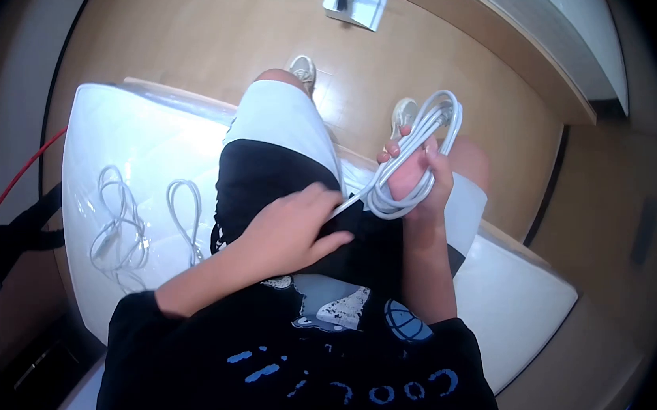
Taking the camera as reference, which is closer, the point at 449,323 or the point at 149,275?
the point at 449,323

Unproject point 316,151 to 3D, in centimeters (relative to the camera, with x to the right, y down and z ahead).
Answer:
(-1.9, -8.4, 37.6)

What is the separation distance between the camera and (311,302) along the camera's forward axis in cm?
29.2

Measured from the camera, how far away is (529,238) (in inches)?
39.21

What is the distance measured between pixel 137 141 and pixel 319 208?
1.652 ft

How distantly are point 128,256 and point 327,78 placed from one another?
3.016 feet

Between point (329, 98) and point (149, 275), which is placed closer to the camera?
point (149, 275)

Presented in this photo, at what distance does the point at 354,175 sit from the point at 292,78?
0.231 meters

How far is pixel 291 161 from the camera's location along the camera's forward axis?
1.158ft

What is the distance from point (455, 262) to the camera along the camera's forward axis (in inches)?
15.24

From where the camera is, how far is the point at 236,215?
346 mm

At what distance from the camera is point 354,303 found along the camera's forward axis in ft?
0.988

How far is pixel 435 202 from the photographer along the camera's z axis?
29.2cm

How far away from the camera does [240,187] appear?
328 millimetres

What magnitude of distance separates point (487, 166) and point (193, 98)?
140.0cm

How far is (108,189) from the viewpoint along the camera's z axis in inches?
18.05

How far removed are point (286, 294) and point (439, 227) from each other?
22.5cm

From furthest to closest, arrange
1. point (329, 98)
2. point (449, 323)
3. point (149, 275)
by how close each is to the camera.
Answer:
1. point (329, 98)
2. point (149, 275)
3. point (449, 323)

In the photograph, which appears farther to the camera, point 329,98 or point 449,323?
point 329,98

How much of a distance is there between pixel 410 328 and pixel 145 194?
60.6 cm

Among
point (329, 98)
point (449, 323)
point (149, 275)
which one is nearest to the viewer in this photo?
point (449, 323)

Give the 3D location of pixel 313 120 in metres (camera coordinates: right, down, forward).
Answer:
(-0.024, -0.139, 0.380)

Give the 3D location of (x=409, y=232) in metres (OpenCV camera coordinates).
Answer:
(0.116, 0.039, 0.332)
